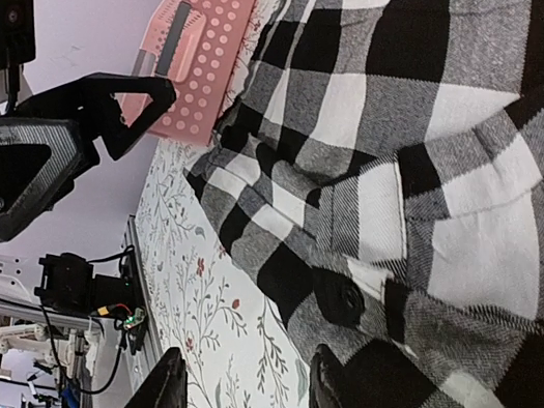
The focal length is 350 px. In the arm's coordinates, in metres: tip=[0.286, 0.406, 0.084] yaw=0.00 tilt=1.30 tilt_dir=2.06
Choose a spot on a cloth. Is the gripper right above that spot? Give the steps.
Cloth: pixel (383, 181)
Where the gripper would land: (373, 355)
Gap right in the image ≈ 0.026 m
Gap up in the image ≈ 0.061 m
Image right, in the arm's axes = (cos(yaw), sin(yaw)) = (cos(0.00), sin(0.00)) = (1.000, 0.000)
Image up, in the arm's axes = (-sin(yaw), cos(yaw)) = (0.000, 1.000)
Move = gap right × image right + gap up × image up = 0.026 × (1.000, 0.000) + 0.061 × (0.000, 1.000) = (0.026, 0.061) m
Goal = tip + move = (0.286, 0.406) + (0.026, 0.061) = (0.312, 0.467) m
Length of the move = √(0.026² + 0.061²) = 0.066 m
Lined up (within 0.02 m)? 0.066 ≥ 0.02, so no
